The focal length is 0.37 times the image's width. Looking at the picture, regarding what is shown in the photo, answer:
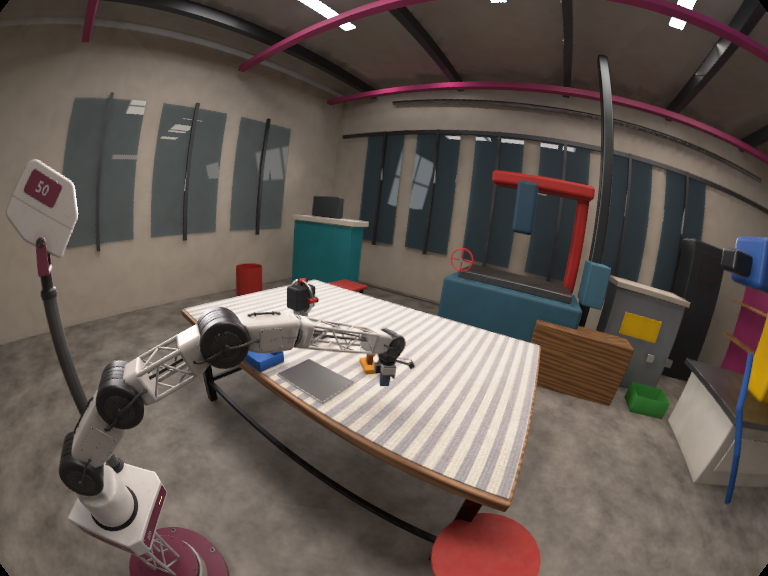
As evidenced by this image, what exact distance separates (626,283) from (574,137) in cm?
280.6

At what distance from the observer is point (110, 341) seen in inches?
91.19

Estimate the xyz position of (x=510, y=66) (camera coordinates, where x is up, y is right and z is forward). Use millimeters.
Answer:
(3708, 2118, 3422)

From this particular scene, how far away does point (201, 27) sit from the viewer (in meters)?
2.376

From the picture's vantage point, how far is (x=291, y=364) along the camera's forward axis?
4.471ft

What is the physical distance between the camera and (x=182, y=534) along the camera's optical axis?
0.811 m

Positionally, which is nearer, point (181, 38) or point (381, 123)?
point (181, 38)

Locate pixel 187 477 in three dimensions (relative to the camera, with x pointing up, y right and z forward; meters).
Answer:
(-1.203, -1.248, 1.219)

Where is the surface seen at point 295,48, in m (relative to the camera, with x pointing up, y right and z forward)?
(3.882, -1.434, 3.311)

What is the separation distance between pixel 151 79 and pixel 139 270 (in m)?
2.958

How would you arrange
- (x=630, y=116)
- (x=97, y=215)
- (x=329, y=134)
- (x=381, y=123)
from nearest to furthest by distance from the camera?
(x=97, y=215) < (x=630, y=116) < (x=381, y=123) < (x=329, y=134)

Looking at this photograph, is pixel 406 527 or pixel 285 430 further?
pixel 285 430

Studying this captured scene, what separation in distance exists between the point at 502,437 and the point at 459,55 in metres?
5.142

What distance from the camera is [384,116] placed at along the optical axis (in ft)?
17.931

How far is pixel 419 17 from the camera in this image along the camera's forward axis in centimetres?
260.7

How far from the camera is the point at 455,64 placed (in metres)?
3.806

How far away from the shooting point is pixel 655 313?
2.341 m

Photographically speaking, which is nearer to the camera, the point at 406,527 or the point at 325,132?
the point at 406,527

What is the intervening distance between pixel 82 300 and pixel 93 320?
1.159ft

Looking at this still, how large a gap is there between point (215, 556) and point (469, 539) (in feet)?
3.984

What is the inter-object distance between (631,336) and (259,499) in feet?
13.310

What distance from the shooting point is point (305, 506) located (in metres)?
1.279

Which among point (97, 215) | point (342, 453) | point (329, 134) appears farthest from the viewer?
point (329, 134)
